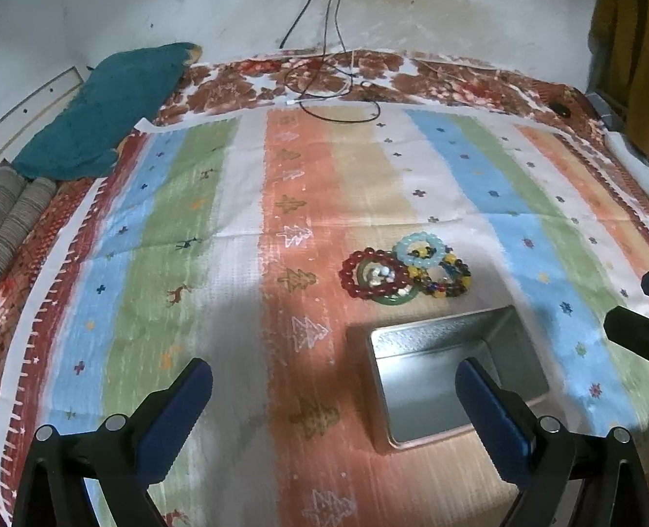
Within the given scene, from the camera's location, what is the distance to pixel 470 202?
414mm

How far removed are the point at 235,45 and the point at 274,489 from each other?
3.642 feet

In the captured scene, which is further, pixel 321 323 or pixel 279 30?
pixel 279 30

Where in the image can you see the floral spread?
(242, 84)

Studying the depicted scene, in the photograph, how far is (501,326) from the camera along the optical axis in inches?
9.55

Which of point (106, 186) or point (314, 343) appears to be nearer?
point (314, 343)

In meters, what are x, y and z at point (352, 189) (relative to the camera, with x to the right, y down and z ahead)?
(0.041, -0.109, 0.430)

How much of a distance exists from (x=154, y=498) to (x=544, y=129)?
1.17 meters

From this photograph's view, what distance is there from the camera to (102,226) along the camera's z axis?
1.299 feet

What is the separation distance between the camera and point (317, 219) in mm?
386

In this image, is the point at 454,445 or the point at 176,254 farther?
the point at 176,254

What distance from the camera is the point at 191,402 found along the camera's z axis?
0.292ft

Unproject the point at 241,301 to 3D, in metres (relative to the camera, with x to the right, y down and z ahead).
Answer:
(-0.087, 0.040, 0.305)

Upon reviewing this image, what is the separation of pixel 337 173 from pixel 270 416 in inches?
14.21

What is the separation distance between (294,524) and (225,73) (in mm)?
1020

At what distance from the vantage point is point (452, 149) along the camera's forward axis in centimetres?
52.3

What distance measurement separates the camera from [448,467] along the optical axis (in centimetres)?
19.5

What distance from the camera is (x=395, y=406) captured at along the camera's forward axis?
0.766ft
